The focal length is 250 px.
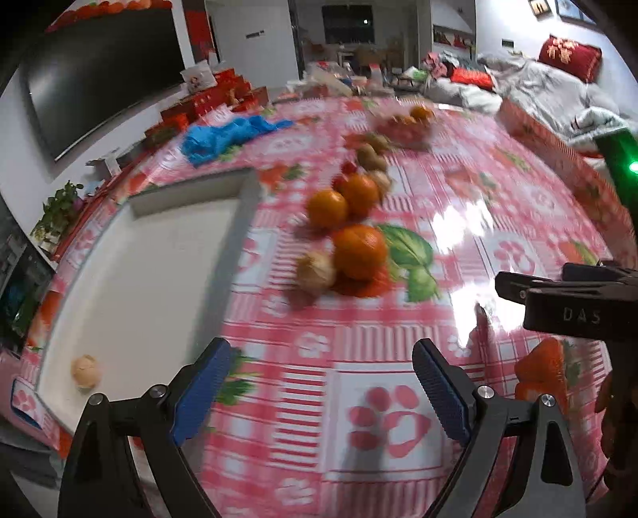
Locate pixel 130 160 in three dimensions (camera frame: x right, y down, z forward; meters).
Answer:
(-1.422, -0.835, 1.285)

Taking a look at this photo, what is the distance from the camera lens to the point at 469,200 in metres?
0.231

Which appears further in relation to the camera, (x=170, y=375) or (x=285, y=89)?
(x=285, y=89)

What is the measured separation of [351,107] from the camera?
1.562ft

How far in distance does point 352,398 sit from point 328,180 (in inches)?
9.04

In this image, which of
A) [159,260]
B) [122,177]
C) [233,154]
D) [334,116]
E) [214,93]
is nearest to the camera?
[159,260]

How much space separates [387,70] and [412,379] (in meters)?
5.321

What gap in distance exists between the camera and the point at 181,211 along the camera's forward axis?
264 mm

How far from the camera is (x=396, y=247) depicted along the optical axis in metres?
0.197

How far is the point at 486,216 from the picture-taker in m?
0.213

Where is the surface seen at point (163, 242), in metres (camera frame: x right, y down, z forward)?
(-0.175, -0.033, 0.231)

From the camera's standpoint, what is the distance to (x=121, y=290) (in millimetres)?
195

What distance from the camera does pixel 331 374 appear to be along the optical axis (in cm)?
13.9

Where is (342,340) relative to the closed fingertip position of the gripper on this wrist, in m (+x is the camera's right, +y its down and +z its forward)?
(0.014, 0.009, 0.022)

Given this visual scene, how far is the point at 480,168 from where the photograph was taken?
0.276m

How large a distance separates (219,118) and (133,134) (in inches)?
70.76

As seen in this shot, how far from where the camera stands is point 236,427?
0.398 feet

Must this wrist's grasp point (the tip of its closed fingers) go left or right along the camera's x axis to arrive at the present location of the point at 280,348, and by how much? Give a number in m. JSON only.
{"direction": "left", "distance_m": 0.027}

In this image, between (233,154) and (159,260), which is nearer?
(159,260)

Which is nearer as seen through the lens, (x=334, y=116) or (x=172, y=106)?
(x=334, y=116)

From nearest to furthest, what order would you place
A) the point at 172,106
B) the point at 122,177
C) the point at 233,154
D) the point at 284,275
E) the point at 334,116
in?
the point at 284,275 < the point at 233,154 < the point at 334,116 < the point at 122,177 < the point at 172,106

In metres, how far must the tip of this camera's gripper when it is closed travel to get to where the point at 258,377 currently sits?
0.052

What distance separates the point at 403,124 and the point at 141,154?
78.28 inches

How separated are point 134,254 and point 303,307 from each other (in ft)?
0.715

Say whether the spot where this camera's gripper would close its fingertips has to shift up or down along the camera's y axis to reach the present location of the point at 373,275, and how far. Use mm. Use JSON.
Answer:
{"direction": "up", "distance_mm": 32}

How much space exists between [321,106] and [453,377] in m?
0.620

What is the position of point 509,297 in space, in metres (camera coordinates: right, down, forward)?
(0.124, 0.016, 0.128)
